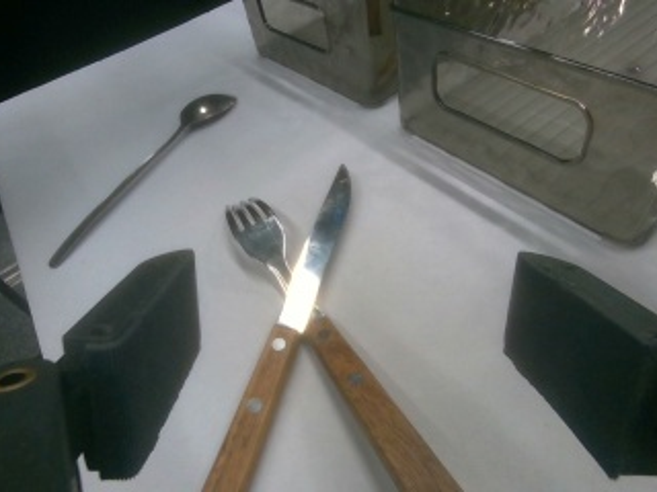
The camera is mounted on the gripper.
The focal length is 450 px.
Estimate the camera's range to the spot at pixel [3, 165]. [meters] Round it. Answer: 0.34 meters
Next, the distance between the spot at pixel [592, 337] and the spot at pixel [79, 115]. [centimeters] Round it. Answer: 41 centimeters
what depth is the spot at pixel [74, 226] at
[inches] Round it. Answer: 11 inches
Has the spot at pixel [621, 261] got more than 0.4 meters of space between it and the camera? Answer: No
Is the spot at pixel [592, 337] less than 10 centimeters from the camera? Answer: Yes
